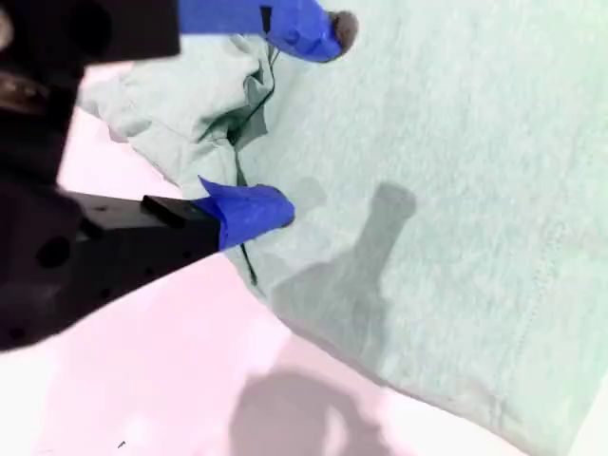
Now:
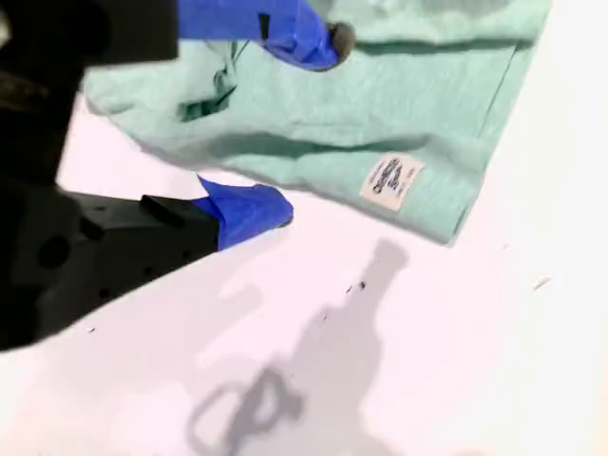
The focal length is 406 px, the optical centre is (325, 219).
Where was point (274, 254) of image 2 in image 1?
[386, 388]
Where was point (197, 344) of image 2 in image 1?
out of view
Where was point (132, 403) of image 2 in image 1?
out of view
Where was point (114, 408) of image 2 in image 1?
out of view
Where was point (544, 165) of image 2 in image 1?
out of view
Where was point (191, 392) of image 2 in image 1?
out of view
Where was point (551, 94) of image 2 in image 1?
out of view
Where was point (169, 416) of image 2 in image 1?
out of view
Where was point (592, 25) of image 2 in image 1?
out of view
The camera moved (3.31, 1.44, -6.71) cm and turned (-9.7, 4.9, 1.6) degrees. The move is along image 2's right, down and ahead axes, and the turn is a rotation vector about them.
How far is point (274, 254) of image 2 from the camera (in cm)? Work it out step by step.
In image 1: (386, 388)
Lens distortion: too large to triangulate
Depth by eye ≈ 19.6 cm
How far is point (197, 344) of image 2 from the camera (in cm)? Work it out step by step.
In image 1: out of view, so can't triangulate
Depth by eye ≈ 21.1 cm
